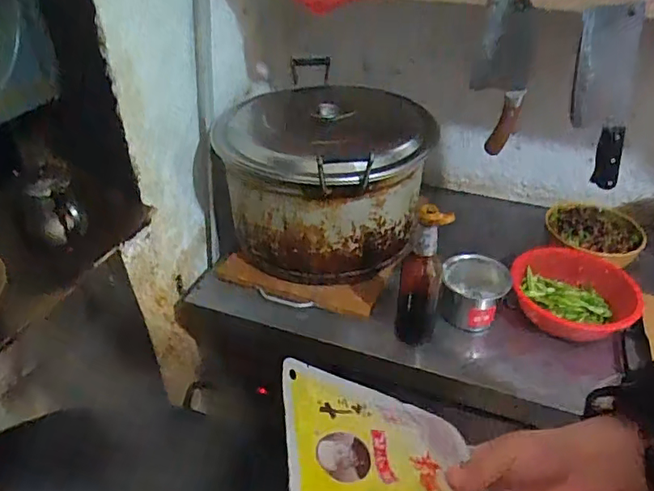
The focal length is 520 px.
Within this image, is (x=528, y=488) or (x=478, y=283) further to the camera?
(x=478, y=283)

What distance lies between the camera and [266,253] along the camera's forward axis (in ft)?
2.756

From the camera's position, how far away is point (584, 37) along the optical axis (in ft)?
2.297

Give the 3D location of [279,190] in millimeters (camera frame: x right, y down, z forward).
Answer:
(-70, -81, 768)

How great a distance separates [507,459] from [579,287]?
618 mm

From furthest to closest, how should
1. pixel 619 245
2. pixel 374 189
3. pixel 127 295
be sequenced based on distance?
1. pixel 619 245
2. pixel 374 189
3. pixel 127 295

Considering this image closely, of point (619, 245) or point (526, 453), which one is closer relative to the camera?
point (526, 453)

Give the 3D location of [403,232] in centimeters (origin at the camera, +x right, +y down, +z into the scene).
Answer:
(13.3, -2.2, 90.4)

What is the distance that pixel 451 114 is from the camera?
3.162 feet

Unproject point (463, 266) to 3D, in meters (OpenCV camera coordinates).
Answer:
(0.235, 0.036, 0.894)

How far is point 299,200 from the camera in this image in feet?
2.552

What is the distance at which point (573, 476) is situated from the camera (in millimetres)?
370

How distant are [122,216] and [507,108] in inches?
22.39

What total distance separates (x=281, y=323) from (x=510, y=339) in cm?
37.5

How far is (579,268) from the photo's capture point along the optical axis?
3.003 feet

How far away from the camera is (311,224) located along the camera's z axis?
32.19 inches

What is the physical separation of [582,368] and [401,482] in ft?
1.954

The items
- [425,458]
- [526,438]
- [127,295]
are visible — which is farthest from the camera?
[127,295]

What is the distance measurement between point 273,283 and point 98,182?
11.96 inches

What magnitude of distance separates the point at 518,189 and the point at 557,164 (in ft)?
0.331

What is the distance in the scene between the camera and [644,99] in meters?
0.852

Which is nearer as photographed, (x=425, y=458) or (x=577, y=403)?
(x=425, y=458)

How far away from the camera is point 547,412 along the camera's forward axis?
80.0 centimetres
